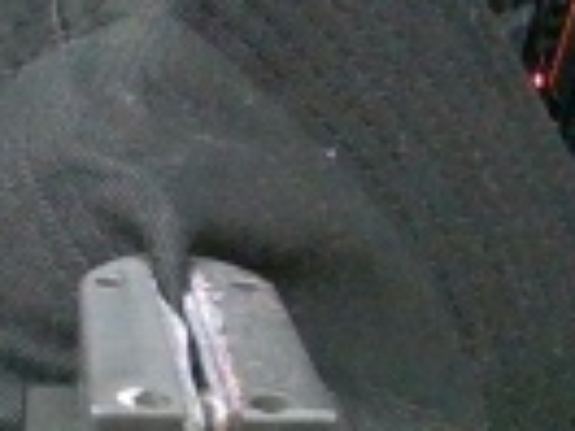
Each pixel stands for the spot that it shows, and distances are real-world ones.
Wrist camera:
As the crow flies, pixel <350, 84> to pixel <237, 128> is 2 centimeters.
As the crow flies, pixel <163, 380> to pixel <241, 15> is 6 centimeters.
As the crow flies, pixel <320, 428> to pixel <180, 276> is 3 centimeters.
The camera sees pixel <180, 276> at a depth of 10 centimeters.
